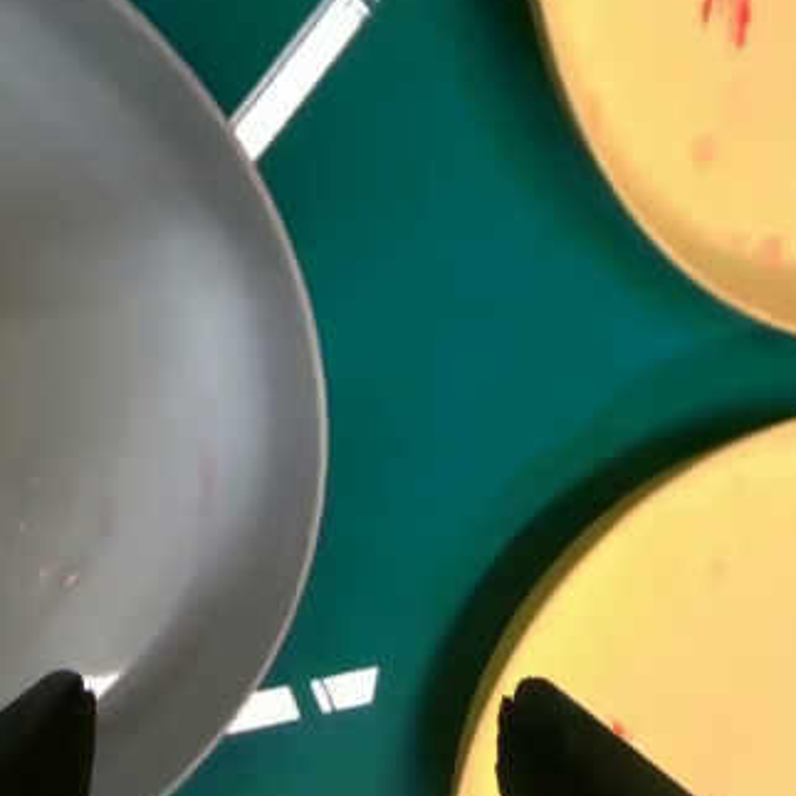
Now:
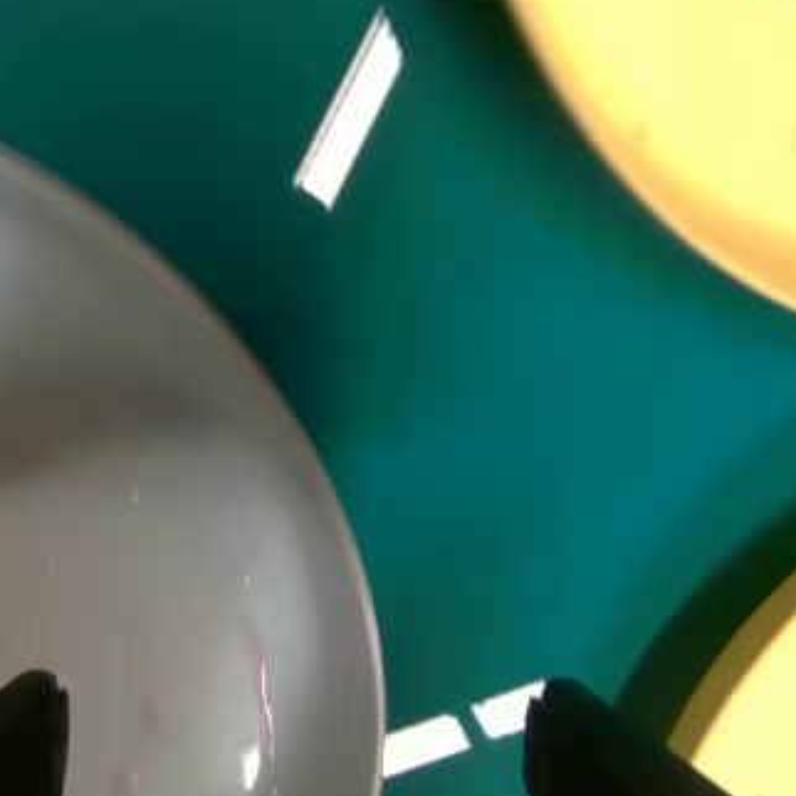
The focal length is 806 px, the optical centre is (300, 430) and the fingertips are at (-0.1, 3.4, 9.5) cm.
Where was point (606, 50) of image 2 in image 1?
[585, 33]
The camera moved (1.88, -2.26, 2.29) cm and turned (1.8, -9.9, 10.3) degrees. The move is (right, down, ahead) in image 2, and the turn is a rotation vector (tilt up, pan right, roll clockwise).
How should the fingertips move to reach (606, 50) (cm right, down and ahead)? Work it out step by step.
In image 1: (585, 33)
Lens distortion: small
Corrected for the turn = (585, 33) rotated by (-1.8, 9.9, -10.3) degrees = (666, -23)
Disparity in y = -23 - 50 = -73 px
Pixels from centre = -23 - 430 = -453 px
Depth = (focal length · move down - pixels from centre · move ahead) / disparity = (806 · (-2.26) - (-453) · 2.29) / (-73) = (-1821.56 - (-1037.37)) / (-73) = -784.19 / (-73) = 10.7 cm
Right of the camera = (x - centre x) · depth / focal length = (606 - 300) · 10.7 / 806 = 4.1 cm
Down from the camera = (y - centre y) · depth / focal length = (50 - 430) · 10.7 / 806 = -5.0 cm
Offset = (right, down, depth) - fingertips = (4.1, -5.0, 10.7) - (-0.1, 3.4, 9.5) = (4.2, -8.4, 1.2) cm
Between the fingers? no
